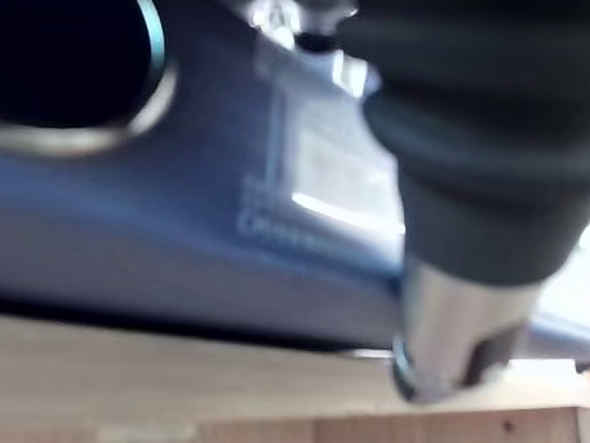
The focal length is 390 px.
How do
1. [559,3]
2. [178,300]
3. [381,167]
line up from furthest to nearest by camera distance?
[381,167] > [178,300] > [559,3]

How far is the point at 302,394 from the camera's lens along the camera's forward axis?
0.339ft

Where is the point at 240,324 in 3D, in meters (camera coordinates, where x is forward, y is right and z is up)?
(0.079, -0.011, -0.021)

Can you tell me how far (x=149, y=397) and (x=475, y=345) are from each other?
0.222 feet

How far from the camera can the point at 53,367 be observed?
0.07 m

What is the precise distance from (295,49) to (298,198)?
38 millimetres

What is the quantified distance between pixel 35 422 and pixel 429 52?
0.09 metres

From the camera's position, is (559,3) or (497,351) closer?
(559,3)

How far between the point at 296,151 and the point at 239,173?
15mm

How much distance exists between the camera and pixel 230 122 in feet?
0.23

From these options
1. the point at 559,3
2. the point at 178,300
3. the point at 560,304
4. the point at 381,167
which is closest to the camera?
the point at 559,3

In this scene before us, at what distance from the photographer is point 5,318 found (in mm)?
62

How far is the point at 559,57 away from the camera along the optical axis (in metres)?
0.04

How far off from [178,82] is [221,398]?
64 millimetres

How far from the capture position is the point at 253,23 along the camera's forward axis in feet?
0.27

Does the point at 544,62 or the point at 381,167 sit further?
the point at 381,167

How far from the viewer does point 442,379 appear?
0.306 feet

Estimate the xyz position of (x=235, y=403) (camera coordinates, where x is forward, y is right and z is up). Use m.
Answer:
(0.088, -0.013, -0.041)

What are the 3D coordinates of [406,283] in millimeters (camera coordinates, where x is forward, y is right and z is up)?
(81, 23, -13)

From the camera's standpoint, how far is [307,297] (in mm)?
74

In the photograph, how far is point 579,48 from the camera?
44 millimetres

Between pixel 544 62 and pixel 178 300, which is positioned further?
pixel 178 300

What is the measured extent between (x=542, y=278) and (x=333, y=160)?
0.150 ft
